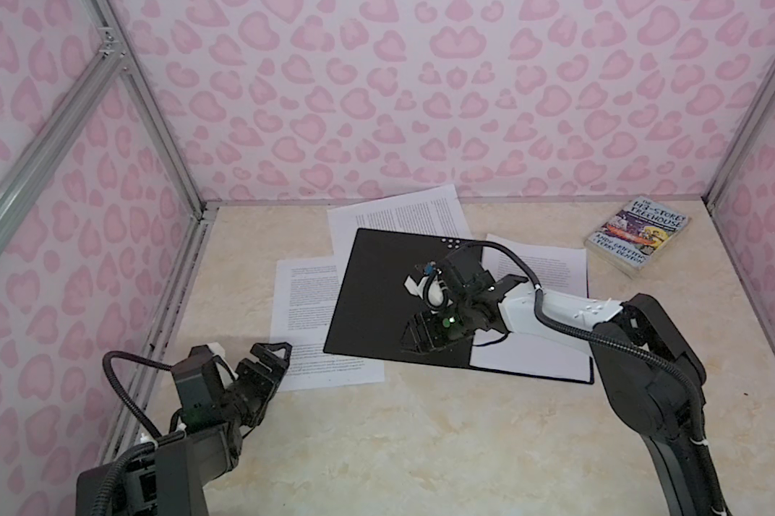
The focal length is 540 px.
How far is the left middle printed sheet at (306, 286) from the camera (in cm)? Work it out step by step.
Edges: (272, 286), (339, 286)
True size ≈ 13.3 cm
Size in the image = 339 - 272 = 67 px
Distance from the camera = focal length × true size / size in the image = 540 × 13.3 / 67 = 107.2 cm
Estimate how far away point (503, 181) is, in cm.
123.2
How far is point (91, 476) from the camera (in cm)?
46.3
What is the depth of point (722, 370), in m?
0.963
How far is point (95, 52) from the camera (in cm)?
91.4
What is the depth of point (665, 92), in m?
1.065
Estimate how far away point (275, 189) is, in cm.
124.2
